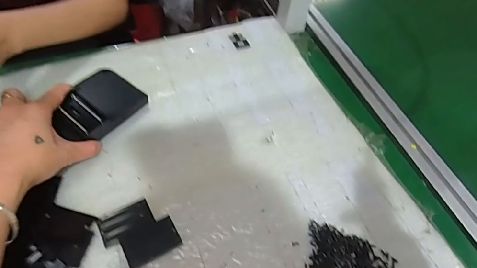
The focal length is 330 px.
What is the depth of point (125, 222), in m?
0.355
